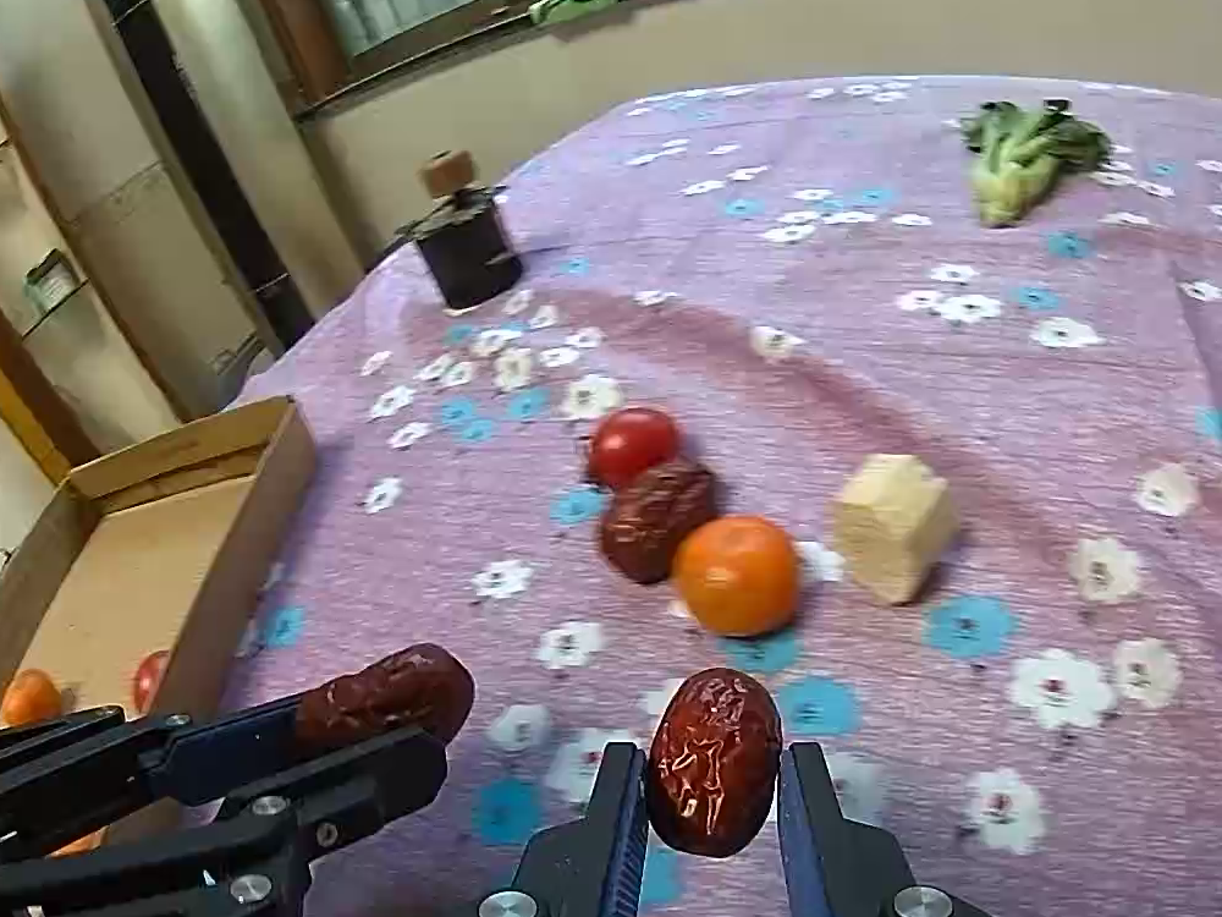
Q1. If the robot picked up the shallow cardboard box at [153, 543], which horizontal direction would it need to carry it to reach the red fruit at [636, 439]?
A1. right

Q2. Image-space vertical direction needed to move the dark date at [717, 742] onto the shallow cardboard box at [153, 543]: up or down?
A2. up

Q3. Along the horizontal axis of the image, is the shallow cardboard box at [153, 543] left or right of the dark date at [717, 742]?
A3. left

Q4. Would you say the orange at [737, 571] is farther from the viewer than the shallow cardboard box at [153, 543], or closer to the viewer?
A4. closer

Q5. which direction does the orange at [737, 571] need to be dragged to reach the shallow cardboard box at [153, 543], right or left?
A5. left

